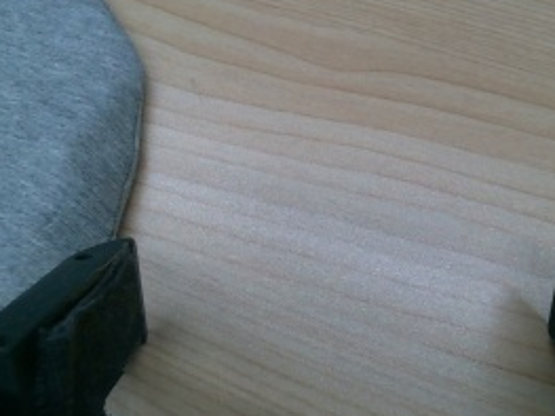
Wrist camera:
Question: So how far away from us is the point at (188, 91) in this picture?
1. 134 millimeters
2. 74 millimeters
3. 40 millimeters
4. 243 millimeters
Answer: 1

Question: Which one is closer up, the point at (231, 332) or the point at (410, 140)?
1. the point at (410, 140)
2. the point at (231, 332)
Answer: 2

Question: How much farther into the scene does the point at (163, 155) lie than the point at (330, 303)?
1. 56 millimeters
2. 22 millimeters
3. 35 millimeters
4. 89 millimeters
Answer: 2

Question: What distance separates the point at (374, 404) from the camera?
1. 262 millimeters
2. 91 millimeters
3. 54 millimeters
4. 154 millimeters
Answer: 2

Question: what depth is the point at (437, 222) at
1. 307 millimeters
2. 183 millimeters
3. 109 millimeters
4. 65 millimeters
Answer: 3

